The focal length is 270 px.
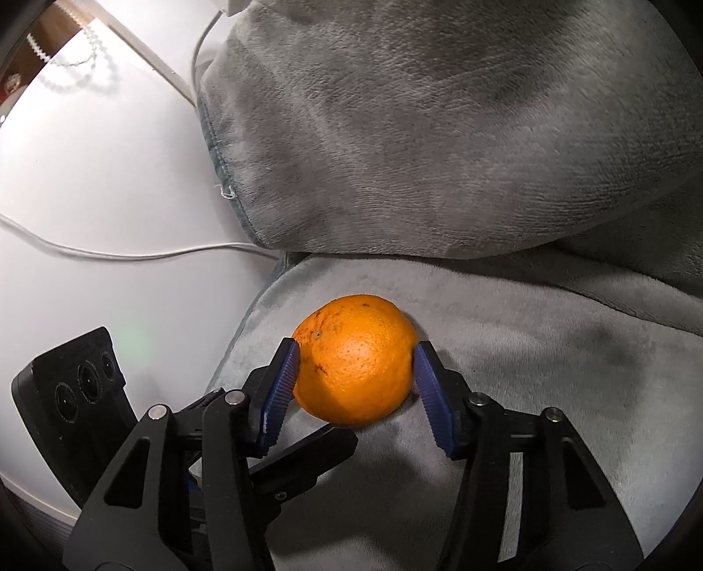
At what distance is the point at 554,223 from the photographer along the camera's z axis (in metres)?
0.072

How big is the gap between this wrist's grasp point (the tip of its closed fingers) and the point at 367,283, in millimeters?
68

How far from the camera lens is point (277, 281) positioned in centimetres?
24.8

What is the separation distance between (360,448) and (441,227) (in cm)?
12.0

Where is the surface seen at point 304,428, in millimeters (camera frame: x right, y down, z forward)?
(-31, 96, 151)

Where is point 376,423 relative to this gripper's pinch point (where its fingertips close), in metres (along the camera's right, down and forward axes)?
(0.011, 0.042, 0.000)

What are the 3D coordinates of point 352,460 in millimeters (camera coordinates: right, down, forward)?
(-1, 100, 123)

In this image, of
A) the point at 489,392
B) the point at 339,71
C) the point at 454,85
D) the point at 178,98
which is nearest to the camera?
the point at 454,85

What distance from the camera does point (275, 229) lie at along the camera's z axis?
19.1 cm

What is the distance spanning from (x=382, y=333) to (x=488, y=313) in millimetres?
59

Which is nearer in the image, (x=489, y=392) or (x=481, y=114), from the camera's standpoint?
(x=481, y=114)

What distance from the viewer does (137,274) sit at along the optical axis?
0.185 meters

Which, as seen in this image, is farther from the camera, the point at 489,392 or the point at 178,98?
the point at 178,98

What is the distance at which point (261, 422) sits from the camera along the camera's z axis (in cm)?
6.6

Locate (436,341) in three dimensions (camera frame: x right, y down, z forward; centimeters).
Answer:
(4.4, 3.4, 13.6)

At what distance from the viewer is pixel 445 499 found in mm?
86

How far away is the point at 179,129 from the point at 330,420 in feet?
0.847

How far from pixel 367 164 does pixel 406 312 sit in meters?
0.086

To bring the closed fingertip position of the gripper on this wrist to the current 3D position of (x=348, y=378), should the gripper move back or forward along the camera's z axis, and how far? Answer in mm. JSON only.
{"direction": "back", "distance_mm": 23}

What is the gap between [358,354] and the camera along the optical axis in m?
0.108

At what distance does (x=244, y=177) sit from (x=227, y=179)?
17 millimetres

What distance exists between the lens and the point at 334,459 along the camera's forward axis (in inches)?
3.29

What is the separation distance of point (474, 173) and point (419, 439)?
0.388 feet

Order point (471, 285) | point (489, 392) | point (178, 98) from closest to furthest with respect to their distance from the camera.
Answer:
point (489, 392), point (471, 285), point (178, 98)

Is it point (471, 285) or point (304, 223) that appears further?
point (304, 223)

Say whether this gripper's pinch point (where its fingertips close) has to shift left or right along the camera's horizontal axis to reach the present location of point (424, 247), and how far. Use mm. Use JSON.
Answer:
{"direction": "right", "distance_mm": 37}

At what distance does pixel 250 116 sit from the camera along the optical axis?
135 mm
